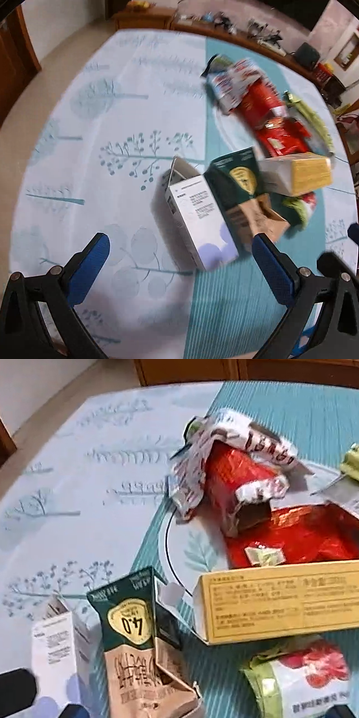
The crushed milk carton @ 148,672 lies at roughly 195 mm from the camera.
The estimated depth of the long flat box @ 297,600 from the camera is 184 mm.
The scene depth at the spot at pixel 292,440 is 372 mm.
The small box @ 60,646 appears at a camera distance of 217 mm.
The spot at pixel 137,687 lies at roughly 184 mm from the camera.
